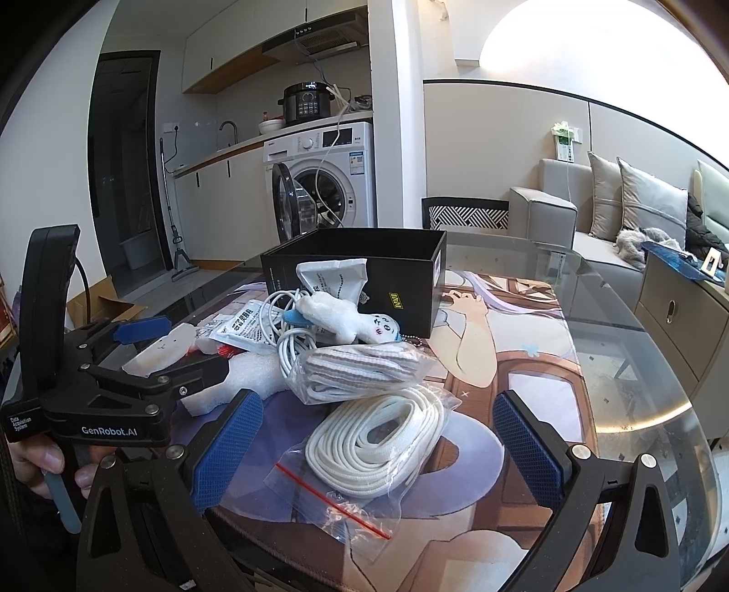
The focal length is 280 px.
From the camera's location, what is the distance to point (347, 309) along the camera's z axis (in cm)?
21.1

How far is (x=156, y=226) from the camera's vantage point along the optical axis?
1720 mm

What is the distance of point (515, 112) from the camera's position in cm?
116.1

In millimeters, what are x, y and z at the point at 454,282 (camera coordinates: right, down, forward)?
(103, -44, 364)

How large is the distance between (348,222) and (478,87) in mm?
1169

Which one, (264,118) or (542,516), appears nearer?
(542,516)

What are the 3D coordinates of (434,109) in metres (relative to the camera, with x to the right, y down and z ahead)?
(0.341, -1.248, 1.335)

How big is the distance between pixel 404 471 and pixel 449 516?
0.117 feet

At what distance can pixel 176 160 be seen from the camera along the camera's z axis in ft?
5.302

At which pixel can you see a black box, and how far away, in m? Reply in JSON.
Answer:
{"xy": [403, 277], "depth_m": 0.232}

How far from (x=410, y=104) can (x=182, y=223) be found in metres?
2.001

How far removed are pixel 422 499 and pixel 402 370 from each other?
0.073 meters

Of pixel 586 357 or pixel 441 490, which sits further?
pixel 586 357

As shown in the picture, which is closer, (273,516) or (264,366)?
(273,516)

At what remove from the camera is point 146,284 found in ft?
5.538

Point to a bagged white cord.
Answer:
[375,439]

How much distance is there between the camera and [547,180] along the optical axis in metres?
1.196

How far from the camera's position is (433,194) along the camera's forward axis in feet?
5.335

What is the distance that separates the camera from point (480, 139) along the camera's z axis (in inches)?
52.54
